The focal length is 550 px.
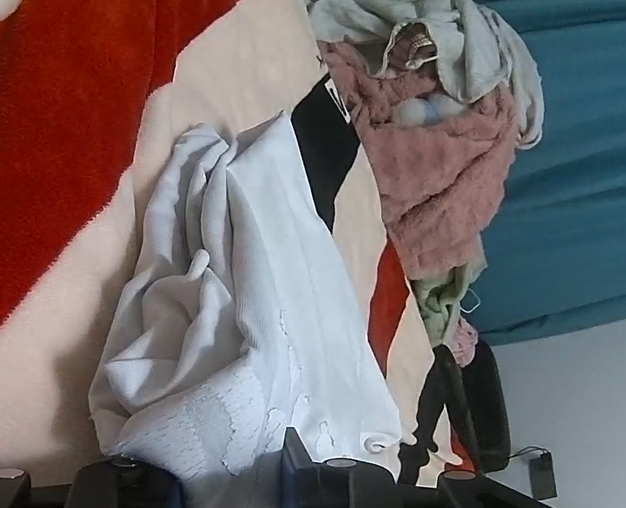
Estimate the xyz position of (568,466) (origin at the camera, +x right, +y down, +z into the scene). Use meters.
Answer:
(0.919, 0.703, 1.655)

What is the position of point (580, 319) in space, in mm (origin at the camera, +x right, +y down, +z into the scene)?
(1121, 243, 2068)

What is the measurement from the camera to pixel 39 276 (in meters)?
0.13

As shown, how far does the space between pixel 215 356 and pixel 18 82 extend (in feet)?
0.33

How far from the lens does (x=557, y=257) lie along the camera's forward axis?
1933 millimetres

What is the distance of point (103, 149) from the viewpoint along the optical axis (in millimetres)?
171

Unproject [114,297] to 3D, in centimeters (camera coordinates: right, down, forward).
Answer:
(-6.1, 1.3, 15.9)

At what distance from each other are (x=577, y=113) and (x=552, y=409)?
106.3 cm

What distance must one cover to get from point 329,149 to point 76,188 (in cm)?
38.1

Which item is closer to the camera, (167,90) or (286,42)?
(167,90)

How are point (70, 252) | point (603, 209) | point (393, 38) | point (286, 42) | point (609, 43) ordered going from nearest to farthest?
point (70, 252) < point (286, 42) < point (393, 38) < point (609, 43) < point (603, 209)

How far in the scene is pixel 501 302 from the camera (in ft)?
6.87

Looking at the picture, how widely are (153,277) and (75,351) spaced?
0.04 m

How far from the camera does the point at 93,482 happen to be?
0.09 metres

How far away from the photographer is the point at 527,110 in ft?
4.23

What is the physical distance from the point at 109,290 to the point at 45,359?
3.5 centimetres

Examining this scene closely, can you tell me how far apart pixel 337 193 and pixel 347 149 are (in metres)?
0.07

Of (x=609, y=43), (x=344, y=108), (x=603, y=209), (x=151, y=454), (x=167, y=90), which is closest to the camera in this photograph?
(x=151, y=454)

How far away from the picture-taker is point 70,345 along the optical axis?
13.9cm

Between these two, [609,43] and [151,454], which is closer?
[151,454]

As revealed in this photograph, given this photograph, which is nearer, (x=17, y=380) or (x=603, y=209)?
(x=17, y=380)

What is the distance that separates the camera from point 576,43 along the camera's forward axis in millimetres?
1464

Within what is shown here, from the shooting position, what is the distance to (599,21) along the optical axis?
4.626 ft
